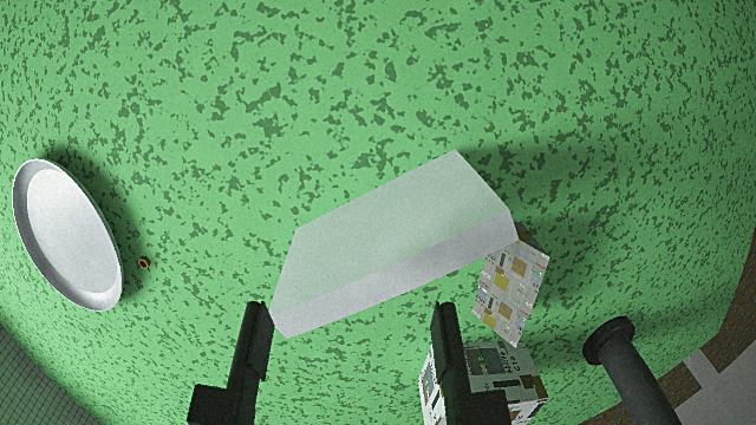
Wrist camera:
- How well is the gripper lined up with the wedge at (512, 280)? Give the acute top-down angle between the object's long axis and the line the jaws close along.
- 89°.
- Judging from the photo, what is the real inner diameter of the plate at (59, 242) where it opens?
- 206 mm.
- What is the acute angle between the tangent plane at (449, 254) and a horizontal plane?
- 0°.
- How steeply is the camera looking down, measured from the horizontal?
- 63°.
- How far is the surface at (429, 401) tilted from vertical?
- 0°.
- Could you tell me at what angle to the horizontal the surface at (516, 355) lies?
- 90°.
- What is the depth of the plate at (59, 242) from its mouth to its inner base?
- 16 mm.
